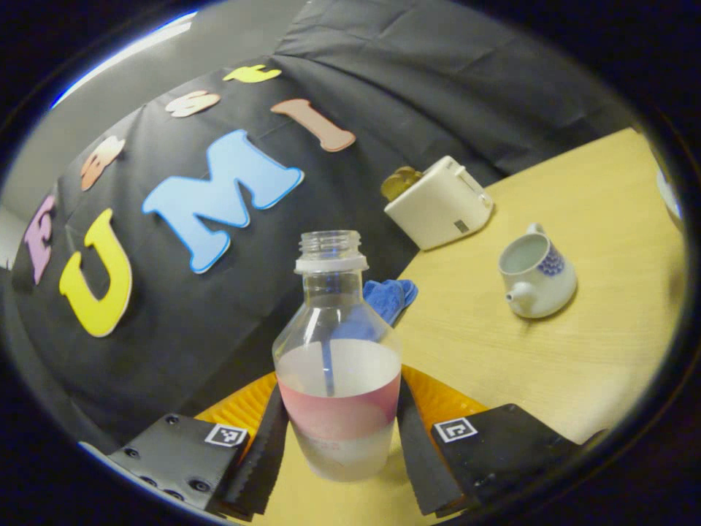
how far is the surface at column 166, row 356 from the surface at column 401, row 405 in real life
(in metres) approx. 0.578 m
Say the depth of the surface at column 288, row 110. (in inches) approx. 23.7 in
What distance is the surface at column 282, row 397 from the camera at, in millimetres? approx. 97 mm
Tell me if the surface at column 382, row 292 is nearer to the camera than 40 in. yes
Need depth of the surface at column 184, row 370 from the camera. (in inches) approx. 15.6 in
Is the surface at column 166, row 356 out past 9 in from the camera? yes
